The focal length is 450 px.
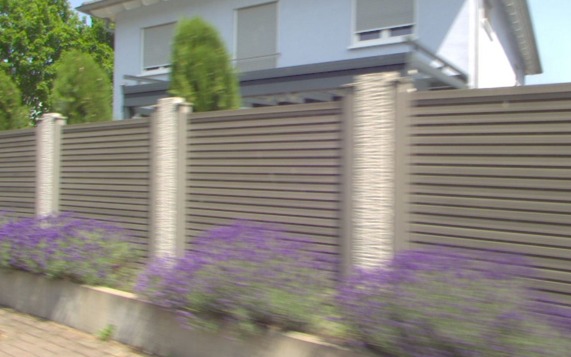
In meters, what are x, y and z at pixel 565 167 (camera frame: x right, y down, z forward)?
(1.67, -0.06, 2.49)

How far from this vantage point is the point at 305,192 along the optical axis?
3680 millimetres

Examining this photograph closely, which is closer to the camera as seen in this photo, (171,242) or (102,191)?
(171,242)

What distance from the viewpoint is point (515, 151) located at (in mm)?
2663

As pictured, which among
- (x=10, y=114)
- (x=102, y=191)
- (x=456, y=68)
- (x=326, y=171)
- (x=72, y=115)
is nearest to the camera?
(x=326, y=171)

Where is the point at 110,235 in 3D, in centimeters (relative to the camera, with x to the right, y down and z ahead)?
(-169, 54, 460)

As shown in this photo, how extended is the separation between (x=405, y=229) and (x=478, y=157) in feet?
2.27

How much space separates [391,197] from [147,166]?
2.82 metres

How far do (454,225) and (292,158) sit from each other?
1441 millimetres

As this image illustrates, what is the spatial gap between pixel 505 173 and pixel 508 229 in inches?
13.3

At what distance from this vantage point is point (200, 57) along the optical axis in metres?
4.83

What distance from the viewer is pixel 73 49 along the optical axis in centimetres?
640

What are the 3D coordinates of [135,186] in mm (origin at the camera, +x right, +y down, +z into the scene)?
(-1593, 80, 5028)

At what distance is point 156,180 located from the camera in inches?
188

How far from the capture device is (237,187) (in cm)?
412

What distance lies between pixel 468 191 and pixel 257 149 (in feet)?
6.14

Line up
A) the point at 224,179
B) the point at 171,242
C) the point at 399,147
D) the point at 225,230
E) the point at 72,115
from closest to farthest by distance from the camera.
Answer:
1. the point at 399,147
2. the point at 225,230
3. the point at 224,179
4. the point at 171,242
5. the point at 72,115

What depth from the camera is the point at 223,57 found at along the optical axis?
491 cm

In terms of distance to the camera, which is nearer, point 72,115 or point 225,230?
point 225,230

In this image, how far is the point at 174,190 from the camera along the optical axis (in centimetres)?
459

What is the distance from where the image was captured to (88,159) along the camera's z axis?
5561mm

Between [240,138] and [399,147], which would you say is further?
[240,138]

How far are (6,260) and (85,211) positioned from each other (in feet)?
3.03
